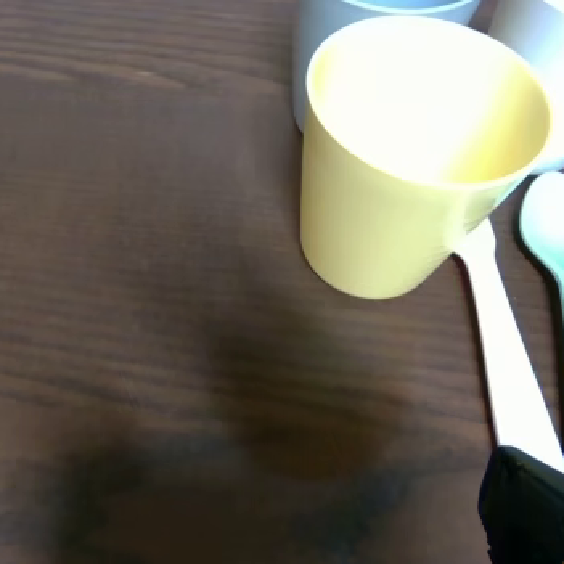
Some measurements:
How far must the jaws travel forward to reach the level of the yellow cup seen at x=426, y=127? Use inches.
5.5 in
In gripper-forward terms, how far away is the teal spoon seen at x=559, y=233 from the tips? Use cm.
14.5 cm
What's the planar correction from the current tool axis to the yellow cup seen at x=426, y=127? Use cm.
right 8.0 cm; up 4.0 cm
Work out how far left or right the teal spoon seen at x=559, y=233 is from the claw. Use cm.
right 14.8 cm
